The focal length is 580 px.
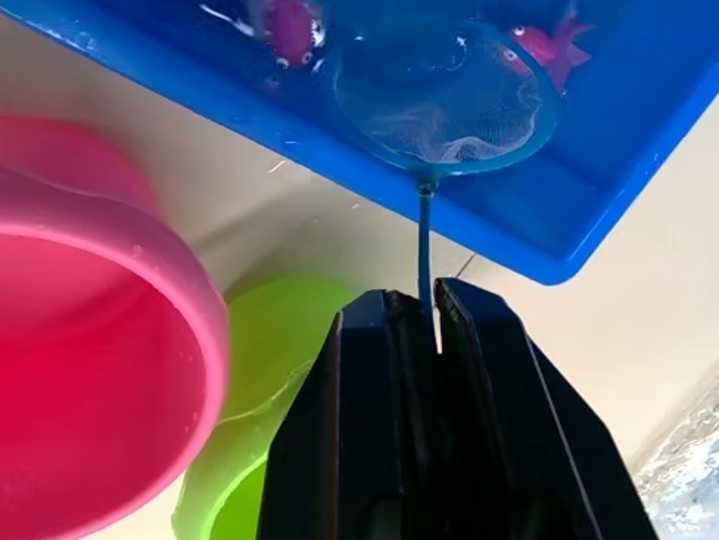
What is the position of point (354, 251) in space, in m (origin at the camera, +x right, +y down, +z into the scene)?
(-0.002, -0.008, 0.255)

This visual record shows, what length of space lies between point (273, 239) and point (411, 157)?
9.4cm

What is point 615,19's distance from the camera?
0.700ft

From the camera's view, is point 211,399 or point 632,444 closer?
point 211,399

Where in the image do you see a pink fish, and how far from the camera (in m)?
[553, 47], 0.217 m

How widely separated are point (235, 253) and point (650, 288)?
0.253 meters

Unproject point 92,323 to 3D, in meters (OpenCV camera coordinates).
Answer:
(-0.096, 0.019, 0.211)

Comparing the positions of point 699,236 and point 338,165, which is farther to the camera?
point 699,236

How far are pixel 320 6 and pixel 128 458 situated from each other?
15.2 centimetres

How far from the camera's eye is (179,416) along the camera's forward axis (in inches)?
6.49

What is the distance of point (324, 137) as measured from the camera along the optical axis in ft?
0.536

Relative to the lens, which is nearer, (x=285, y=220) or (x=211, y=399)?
(x=211, y=399)

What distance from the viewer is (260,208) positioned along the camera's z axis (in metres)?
0.230

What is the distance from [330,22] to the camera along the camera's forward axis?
0.189 metres

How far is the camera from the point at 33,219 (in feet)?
0.361

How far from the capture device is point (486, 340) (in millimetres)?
69

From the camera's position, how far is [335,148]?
16.6 cm

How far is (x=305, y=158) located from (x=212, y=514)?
110 mm
